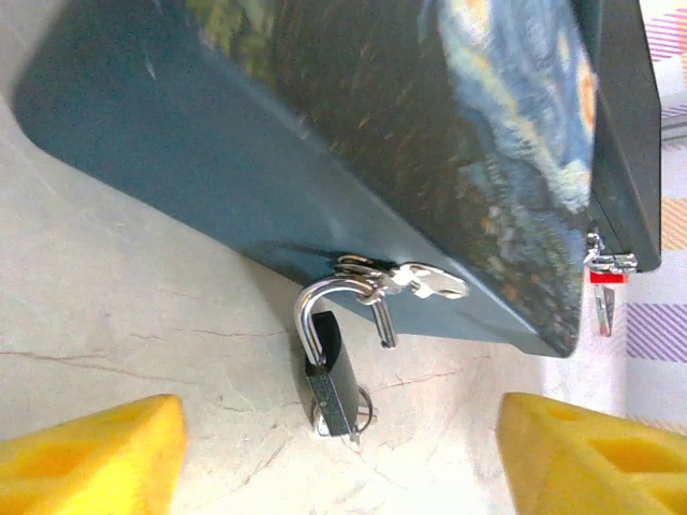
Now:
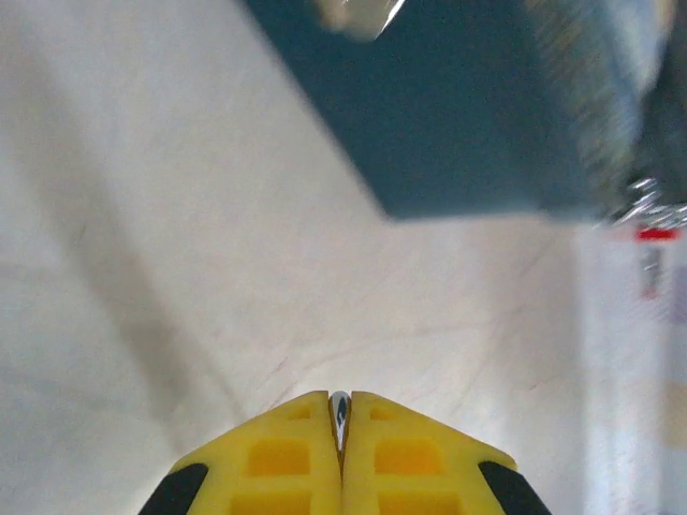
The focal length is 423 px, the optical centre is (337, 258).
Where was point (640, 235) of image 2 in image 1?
[595, 278]
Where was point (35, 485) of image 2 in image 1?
out of view
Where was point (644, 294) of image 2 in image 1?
[601, 331]
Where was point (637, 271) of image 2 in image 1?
[593, 310]
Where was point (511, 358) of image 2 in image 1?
[482, 402]
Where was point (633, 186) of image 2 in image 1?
[586, 236]
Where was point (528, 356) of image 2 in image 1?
[498, 399]
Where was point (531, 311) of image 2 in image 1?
[499, 356]
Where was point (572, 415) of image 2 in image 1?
hidden
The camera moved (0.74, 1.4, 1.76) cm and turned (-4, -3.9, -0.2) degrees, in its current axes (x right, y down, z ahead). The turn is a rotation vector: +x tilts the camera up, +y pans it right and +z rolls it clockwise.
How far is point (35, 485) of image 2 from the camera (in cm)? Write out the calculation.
Same point in image 1: out of view, so can't triangulate
Depth by eye ≈ 8.9 cm
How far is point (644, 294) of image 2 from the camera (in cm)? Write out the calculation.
Same point in image 1: (601, 331)
Lens distortion: small
Corrected for the turn = (601, 331) rotated by (4, 3.9, 0.2) degrees = (640, 305)
Parallax in y = 305 - 294 = 11 px
Pixels from centre = 305 - 258 = 47 px
Depth = (focal length * move down - pixels from centre * move ahead) / parallax = (423 * 1.4 - 47 * 1.76) / 11 = (592.2 - 82.72) / 11 = 509.48 / 11 = 46.3 cm
